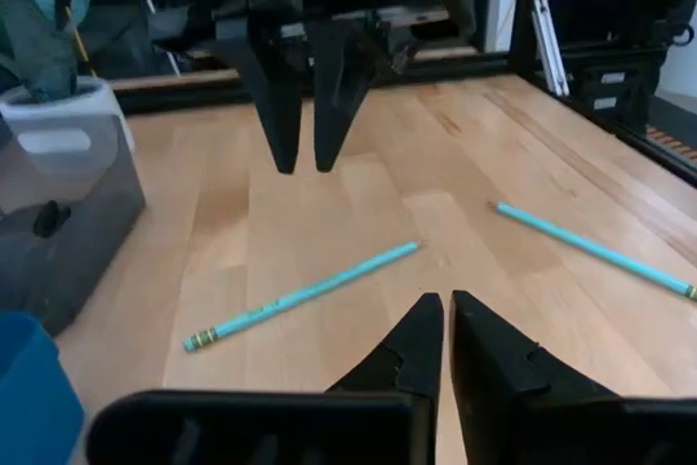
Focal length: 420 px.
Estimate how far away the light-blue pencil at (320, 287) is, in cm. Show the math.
Actual span ≈ 17.8 cm
Edge pixels: (184, 347), (418, 245)
Span in pixels = √((418 − 184)² + (347 − 245)²) = 255 px
Distance = focal length × actual span ÷ span in pixels = 420 × 17.8 ÷ 255 = 29.3 cm
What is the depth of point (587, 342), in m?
0.261
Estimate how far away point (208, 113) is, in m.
0.571
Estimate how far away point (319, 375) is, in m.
0.246
